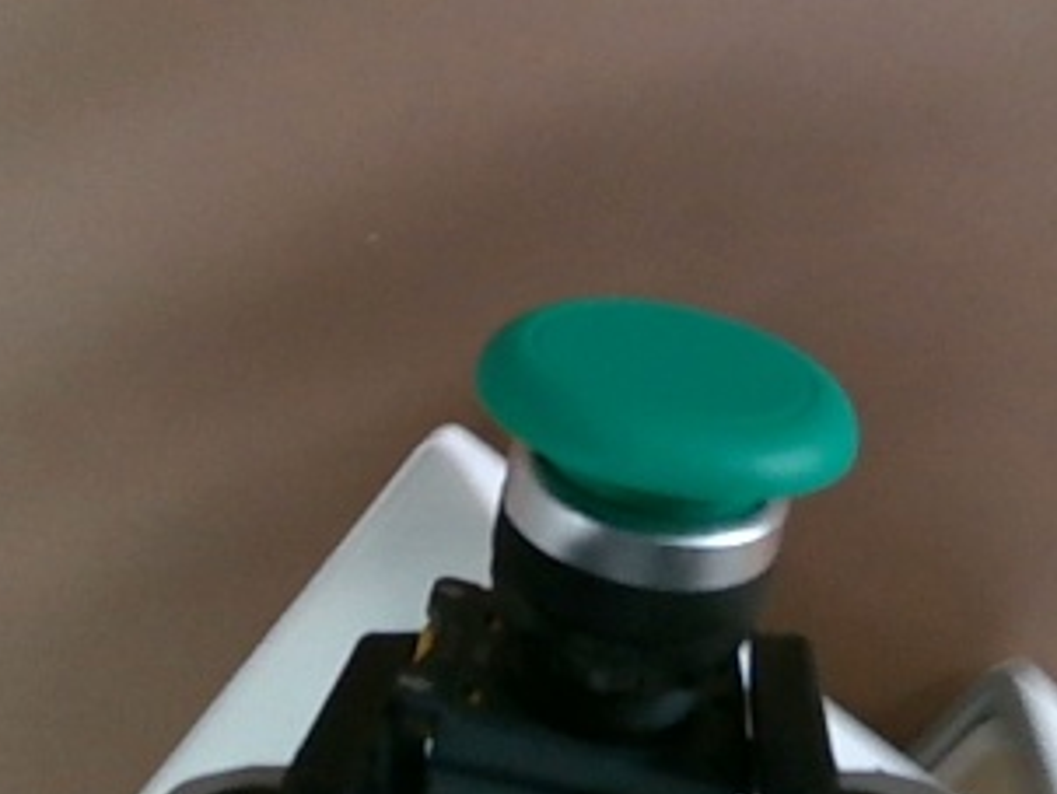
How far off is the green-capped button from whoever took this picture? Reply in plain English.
The camera is 5.2 in from the green-capped button.

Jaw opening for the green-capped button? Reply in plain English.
I'd put it at 1.4 in.

